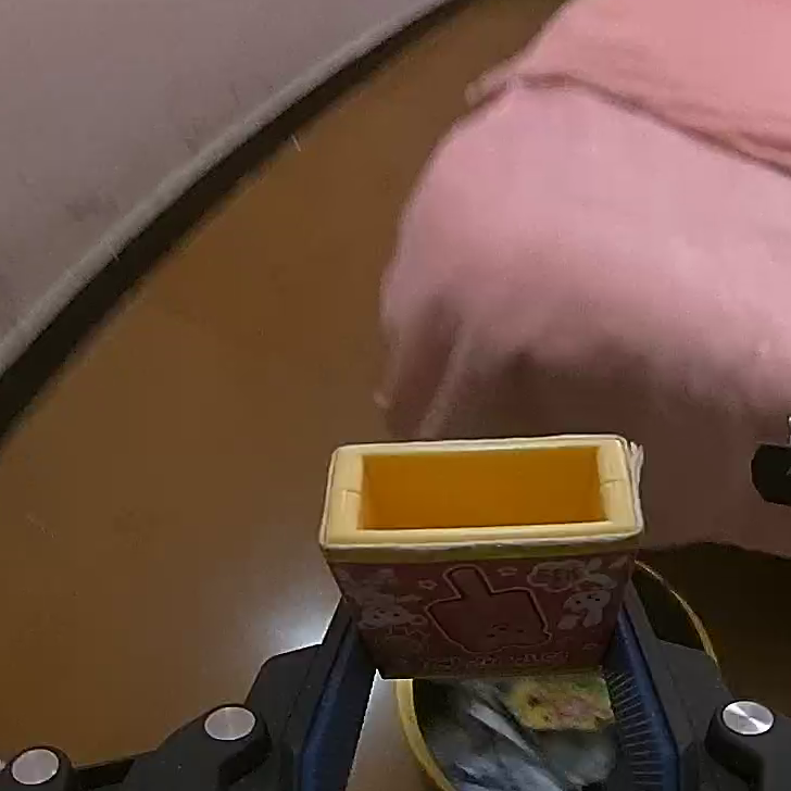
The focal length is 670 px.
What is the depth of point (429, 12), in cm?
170.0
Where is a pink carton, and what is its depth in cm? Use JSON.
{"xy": [479, 563], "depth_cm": 8.7}
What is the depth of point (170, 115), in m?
0.896
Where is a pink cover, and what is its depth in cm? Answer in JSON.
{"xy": [751, 193], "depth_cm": 59.8}
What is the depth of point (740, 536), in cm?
55.0
